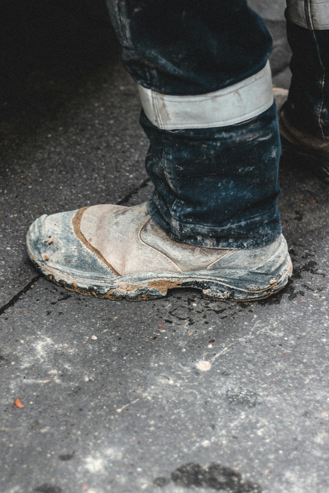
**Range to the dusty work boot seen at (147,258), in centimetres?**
83.4 cm or so.

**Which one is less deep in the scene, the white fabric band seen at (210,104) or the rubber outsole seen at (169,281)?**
That's the white fabric band.

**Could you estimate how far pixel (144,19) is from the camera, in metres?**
Around 0.691 m.

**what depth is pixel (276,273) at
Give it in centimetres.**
I'd estimate 83.4 cm.

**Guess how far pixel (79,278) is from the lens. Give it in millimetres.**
About 841 mm from the camera.

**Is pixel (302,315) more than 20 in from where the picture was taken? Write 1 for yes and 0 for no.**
1

